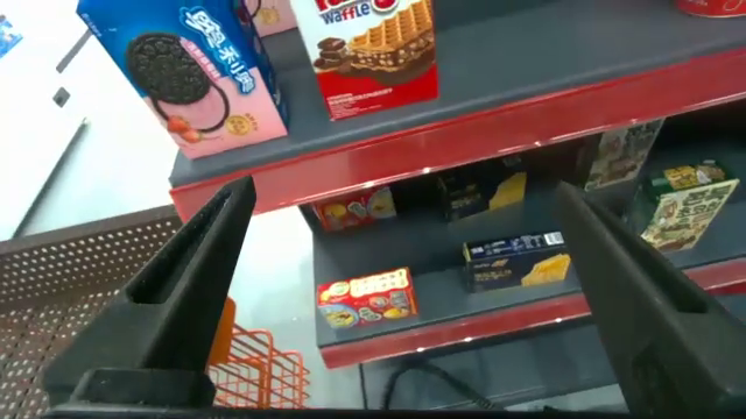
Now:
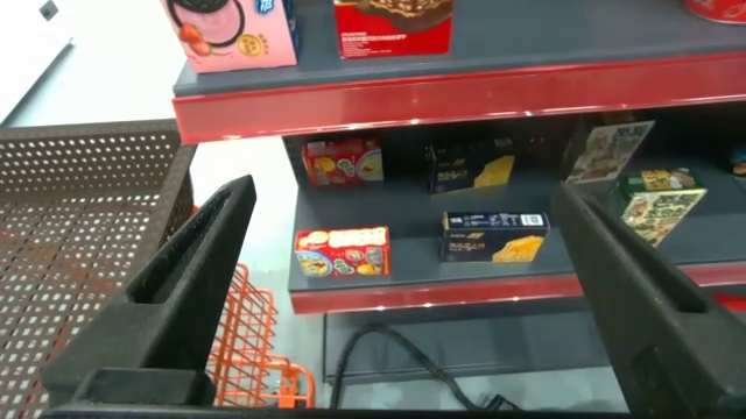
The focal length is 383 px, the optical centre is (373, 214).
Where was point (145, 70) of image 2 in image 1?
[153, 139]
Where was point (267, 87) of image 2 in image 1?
[262, 163]
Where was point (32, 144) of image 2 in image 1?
[44, 250]
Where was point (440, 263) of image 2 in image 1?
[468, 295]
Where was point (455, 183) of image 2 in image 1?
[469, 208]
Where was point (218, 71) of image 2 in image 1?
[211, 154]
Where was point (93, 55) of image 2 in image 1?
[105, 133]
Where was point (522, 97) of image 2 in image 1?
[527, 129]
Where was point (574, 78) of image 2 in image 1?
[576, 102]
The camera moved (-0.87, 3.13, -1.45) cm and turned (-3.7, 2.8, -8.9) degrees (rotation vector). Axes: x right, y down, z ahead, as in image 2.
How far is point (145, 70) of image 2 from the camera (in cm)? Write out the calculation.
Match in image 1: (153, 139)
Lens distortion: small
Without the rotation = (153, 139) rotated by (3.7, -2.8, 8.9) degrees = (140, 74)
Parallax in x = 140 - 145 = -5 px, too small to triangulate
Depth ≈ 211.0 cm
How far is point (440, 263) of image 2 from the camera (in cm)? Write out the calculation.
Match in image 1: (468, 295)
Lens distortion: small
Without the rotation = (468, 295) rotated by (3.7, -2.8, 8.9) degrees = (436, 281)
Parallax in y = 281 - 263 = 18 px
Pixels from centre = 281 - 214 = 67 px
Depth = (focal length × move down - pixels from centre × move ahead) / parallax = (383 × 3.13 - 67 × (-1.45)) / 18 = (1198.79 - (-97.15)) / 18 = 1295.94 / 18 = 72.0 cm
